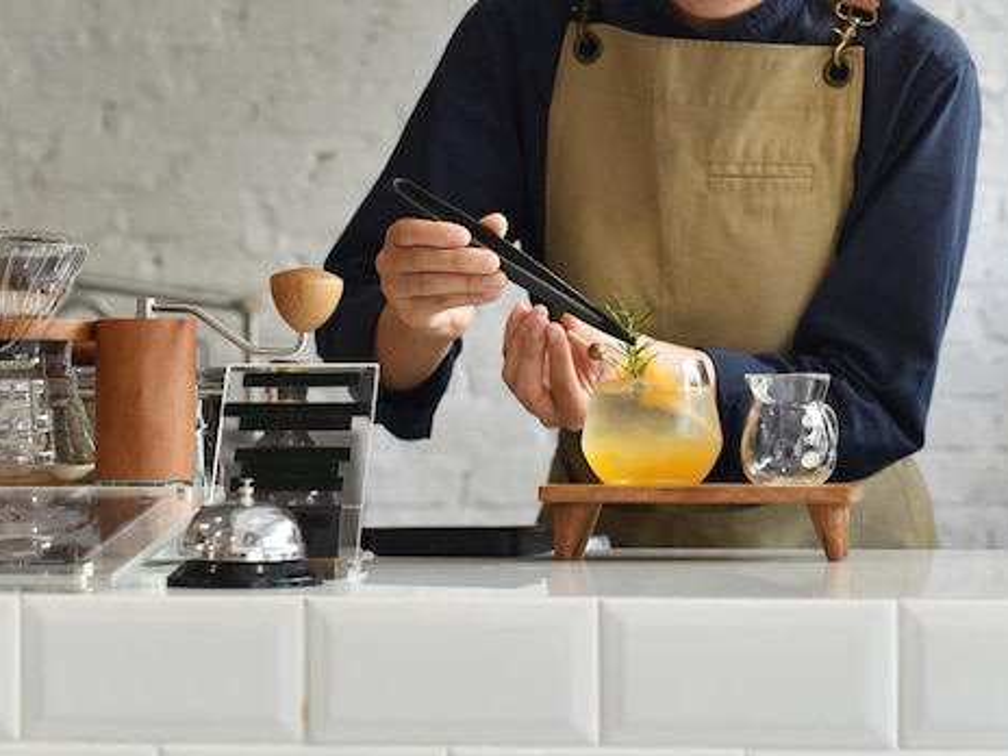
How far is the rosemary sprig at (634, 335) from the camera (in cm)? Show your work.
Endpoints: (618, 294), (636, 378)
Real span: about 6.6 cm
Span in the image = sqrt((636 - 618)^2 + (378 - 294)^2) = 86 px
Focal length: about 3140 px
Depth = focal length * real span / span in the image = 3140 * 6.6 / 86 = 241.0 cm
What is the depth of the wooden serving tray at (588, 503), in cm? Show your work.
Endpoints: (548, 523), (849, 521)
Real span: about 22.1 cm
Span in the image = sqrt((849 - 548)^2 + (523 - 521)^2) = 301 px
Depth = focal length * real span / span in the image = 3140 * 22.1 / 301 = 230.5 cm
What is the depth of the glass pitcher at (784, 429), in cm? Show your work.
Endpoints: (789, 373), (789, 485)
Real span: about 8.5 cm
Span in the image = 485 - 373 = 112 px
Depth = focal length * real span / span in the image = 3140 * 8.5 / 112 = 238.3 cm
